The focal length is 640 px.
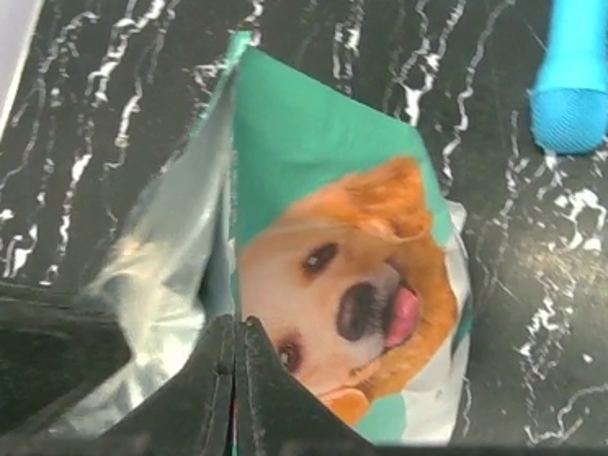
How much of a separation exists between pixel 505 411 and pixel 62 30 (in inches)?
20.61

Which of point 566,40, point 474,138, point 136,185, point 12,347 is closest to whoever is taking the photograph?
point 12,347

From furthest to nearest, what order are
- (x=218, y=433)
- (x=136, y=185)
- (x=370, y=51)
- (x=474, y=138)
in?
(x=136, y=185)
(x=370, y=51)
(x=474, y=138)
(x=218, y=433)

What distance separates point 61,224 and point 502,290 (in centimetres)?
39.5

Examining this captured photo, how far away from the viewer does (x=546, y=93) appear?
1.365 ft

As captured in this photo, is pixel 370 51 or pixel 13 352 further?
pixel 370 51

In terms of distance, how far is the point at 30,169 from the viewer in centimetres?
61.5

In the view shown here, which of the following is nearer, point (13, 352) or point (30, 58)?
point (13, 352)

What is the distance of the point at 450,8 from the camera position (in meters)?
0.488

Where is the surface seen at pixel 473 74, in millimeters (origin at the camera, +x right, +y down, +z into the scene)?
(120, -110, 477)

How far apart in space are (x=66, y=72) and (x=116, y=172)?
0.404 ft

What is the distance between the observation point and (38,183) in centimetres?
60.9

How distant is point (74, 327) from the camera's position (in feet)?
0.414

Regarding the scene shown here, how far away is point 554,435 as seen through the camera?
16.96 inches

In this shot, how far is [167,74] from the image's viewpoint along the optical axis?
0.569 m

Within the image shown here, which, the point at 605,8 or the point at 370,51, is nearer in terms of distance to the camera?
the point at 605,8

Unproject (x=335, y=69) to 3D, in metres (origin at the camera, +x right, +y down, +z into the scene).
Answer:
(0.024, -0.125, 0.514)

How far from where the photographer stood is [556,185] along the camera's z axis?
44.9cm

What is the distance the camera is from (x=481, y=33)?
479 millimetres

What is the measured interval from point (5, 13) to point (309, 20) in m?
0.332

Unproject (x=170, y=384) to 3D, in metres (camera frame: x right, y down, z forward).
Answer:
(-0.021, 0.025, 0.099)

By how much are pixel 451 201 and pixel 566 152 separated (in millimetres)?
80

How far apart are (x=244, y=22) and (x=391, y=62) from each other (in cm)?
13.6
